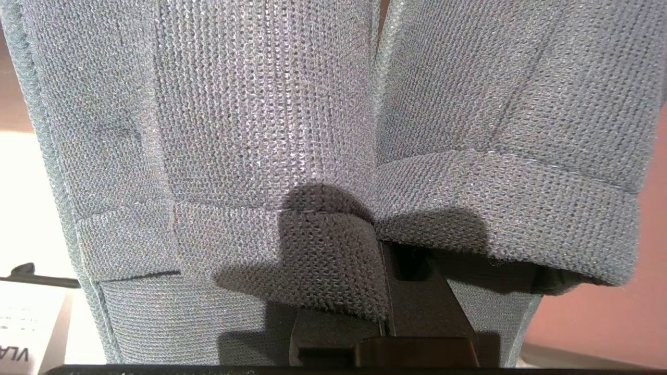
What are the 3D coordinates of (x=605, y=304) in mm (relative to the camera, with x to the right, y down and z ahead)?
(358, 156, 444)

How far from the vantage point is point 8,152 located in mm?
653

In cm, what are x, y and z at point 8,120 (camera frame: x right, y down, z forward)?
(-66.3, -13.6, 67.2)

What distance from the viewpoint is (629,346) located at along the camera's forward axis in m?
0.406

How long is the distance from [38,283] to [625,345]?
69.2cm

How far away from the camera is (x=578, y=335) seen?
1.581ft

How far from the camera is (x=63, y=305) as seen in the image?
36.4 cm

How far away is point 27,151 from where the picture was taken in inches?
25.86

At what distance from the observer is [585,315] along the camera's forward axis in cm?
47.5

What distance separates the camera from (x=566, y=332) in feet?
1.653

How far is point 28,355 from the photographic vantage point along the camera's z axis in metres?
0.349

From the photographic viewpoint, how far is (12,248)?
60.3 cm

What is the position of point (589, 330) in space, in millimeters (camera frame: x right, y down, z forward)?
(352, 199, 465)
